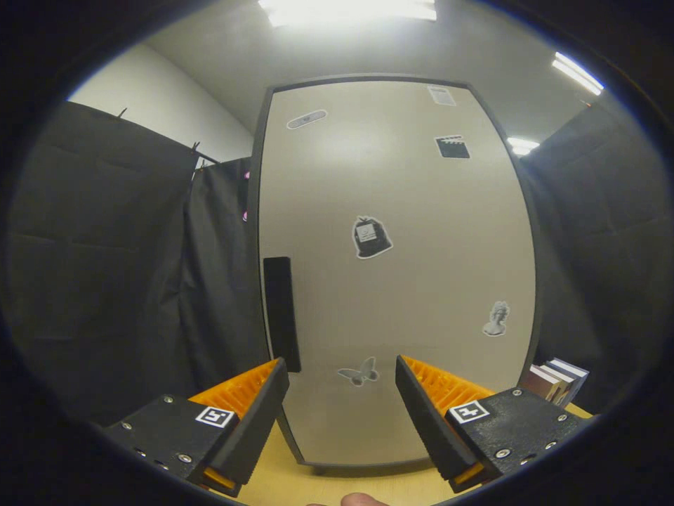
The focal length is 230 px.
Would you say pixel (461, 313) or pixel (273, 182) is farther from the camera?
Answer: Pixel (273, 182).
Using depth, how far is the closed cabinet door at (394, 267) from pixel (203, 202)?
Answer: 1.13 metres.
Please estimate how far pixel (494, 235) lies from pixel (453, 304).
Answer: 0.10 metres.
